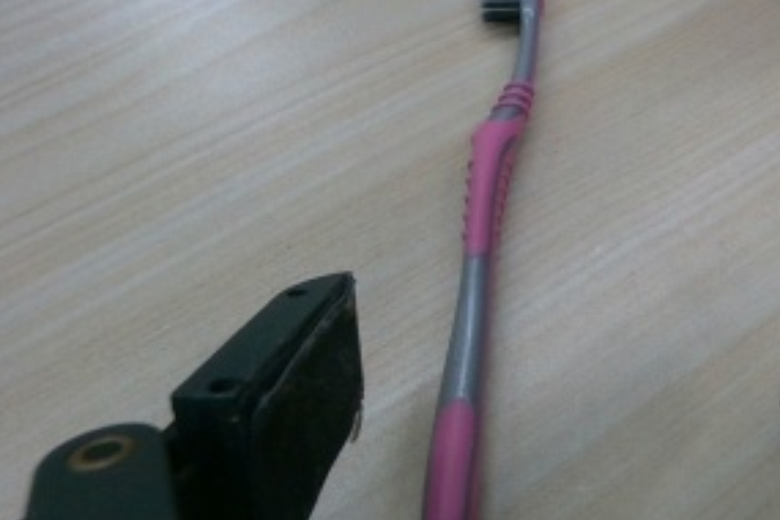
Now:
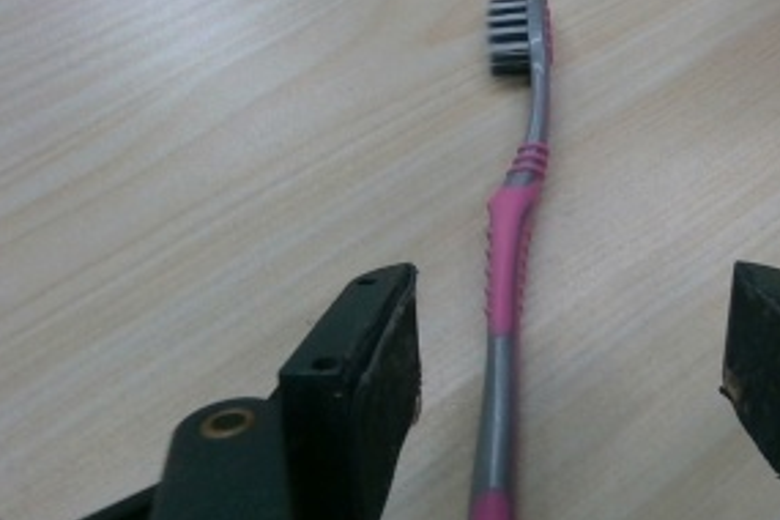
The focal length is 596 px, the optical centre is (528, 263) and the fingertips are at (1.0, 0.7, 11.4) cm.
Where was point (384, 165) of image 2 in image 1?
[373, 103]
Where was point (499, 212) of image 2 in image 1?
[481, 142]
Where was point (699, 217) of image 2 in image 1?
[682, 160]
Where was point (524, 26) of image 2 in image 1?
out of view
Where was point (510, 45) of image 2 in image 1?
out of view
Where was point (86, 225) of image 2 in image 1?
[78, 150]
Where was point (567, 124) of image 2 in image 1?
[556, 71]
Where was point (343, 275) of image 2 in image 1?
[326, 203]
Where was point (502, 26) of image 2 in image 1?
out of view
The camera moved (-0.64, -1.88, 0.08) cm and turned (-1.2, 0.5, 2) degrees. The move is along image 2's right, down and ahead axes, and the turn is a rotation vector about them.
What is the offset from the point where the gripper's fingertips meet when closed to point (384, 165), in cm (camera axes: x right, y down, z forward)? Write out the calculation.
Match in image 1: (373, 103)
Lens distortion: small
With the camera's turn undone = (373, 103) rotated by (1.2, -0.5, -2) degrees = (361, 95)
Shift in y = 95 - 165 = -70 px
Pixels from centre = 95 - 263 = -168 px
Depth = (focal length * move down - pixels from centre * move ahead) / shift = (596 * (-1.88) - (-168) * 0.08) / (-70) = (-1120.48 - (-13.44)) / (-70) = -1107.04 / (-70) = 15.8 cm
Right of the camera = (x - centre x) * depth / focal length = (384 - 528) * 15.8 / 596 = -3.8 cm
Down from the camera = (y - centre y) * depth / focal length = (165 - 263) * 15.8 / 596 = -2.6 cm
Offset = (right, down, depth) - fingertips = (-3.8, -2.6, 15.8) - (1.0, 0.7, 11.4) = (-4.8, -3.3, 4.4) cm
Between the fingers? no
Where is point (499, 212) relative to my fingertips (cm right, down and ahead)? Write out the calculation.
Match in image 1: (481, 142)
Lens distortion: small
With the camera's turn undone = (481, 142) rotated by (1.2, -0.5, -2) degrees = (471, 131)
Shift in y = 131 - 212 = -81 px
Pixels from centre = 131 - 263 = -132 px
Depth = (focal length * move down - pixels from centre * move ahead) / shift = (596 * (-1.88) - (-132) * 0.08) / (-81) = (-1120.48 - (-10.56)) / (-81) = -1109.92 / (-81) = 13.7 cm
Right of the camera = (x - centre x) * depth / focal length = (499 - 528) * 13.7 / 596 = -0.7 cm
Down from the camera = (y - centre y) * depth / focal length = (212 - 263) * 13.7 / 596 = -1.2 cm
Offset = (right, down, depth) - fingertips = (-0.7, -1.2, 13.7) - (1.0, 0.7, 11.4) = (-1.7, -1.9, 2.3) cm
Between the fingers? no
